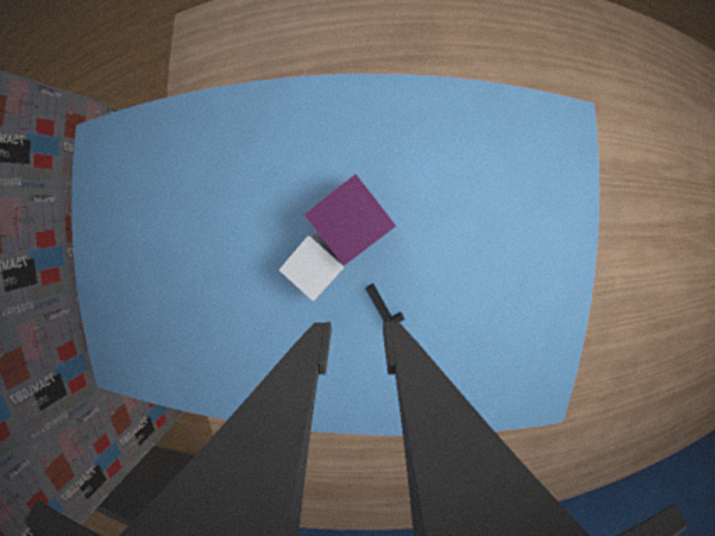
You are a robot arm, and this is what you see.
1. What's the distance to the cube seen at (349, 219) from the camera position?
Around 254 mm.
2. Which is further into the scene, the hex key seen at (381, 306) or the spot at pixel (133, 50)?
The spot at pixel (133, 50).
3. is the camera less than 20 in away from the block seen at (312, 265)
Yes.
